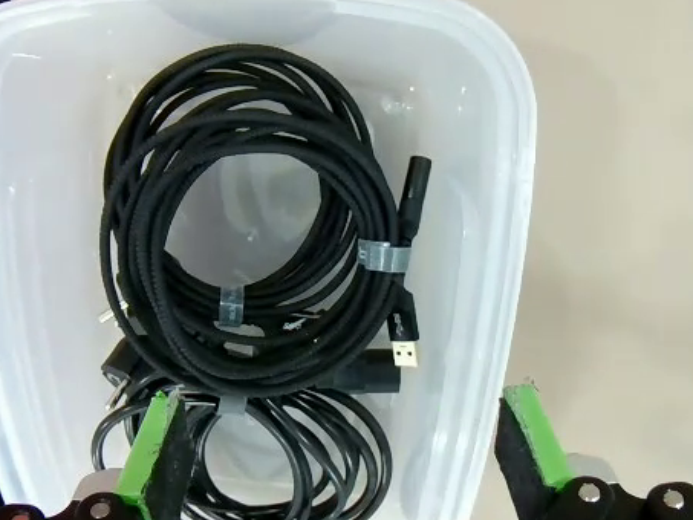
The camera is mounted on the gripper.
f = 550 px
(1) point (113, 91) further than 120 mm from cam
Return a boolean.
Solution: true
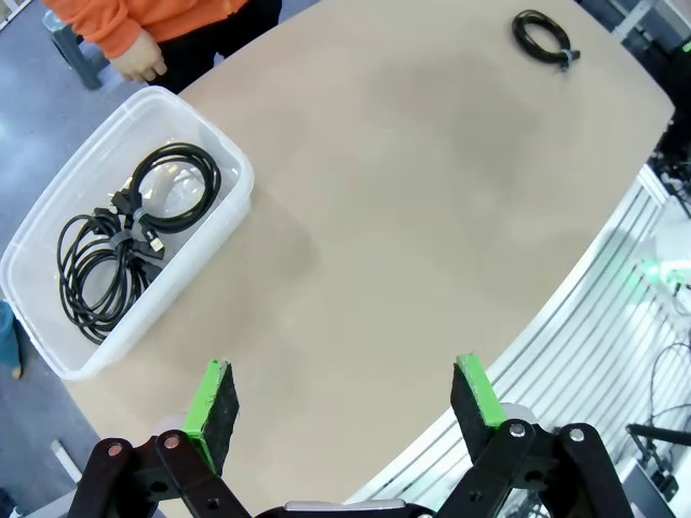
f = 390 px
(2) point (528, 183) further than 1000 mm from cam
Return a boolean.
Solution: false
